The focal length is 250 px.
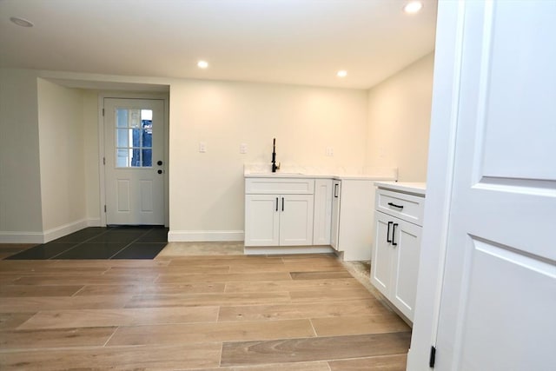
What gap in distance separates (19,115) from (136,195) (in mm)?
1631

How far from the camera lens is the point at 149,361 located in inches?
50.2

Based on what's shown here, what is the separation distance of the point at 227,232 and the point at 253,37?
2304 millimetres

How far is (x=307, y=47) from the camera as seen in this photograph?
2266mm

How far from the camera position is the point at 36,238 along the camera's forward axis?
10.2ft

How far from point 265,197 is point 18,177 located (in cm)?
299

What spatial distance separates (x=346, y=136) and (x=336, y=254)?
158 cm

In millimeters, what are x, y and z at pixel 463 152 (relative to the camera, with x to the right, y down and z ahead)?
(590, -105, 808)

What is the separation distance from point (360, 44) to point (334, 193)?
4.79ft

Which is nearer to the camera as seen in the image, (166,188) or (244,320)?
(244,320)

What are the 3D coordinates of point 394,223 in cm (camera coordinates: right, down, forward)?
(76, 25, 166)

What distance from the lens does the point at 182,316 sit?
5.43 ft

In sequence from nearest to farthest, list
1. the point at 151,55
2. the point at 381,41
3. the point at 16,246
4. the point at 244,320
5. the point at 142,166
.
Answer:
the point at 244,320
the point at 381,41
the point at 151,55
the point at 16,246
the point at 142,166

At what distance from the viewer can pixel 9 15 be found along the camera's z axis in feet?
6.11

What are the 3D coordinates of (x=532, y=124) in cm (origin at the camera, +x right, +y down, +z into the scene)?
(63, -15, 63)

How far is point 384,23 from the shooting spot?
185cm

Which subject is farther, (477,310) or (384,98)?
(384,98)

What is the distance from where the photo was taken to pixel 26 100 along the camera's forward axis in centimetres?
301

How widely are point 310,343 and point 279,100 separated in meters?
2.79

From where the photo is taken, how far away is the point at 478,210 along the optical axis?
30.0 inches

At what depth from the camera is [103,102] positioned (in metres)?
3.84

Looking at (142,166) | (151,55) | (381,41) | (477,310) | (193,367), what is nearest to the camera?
(477,310)

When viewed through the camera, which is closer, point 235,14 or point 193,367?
point 193,367
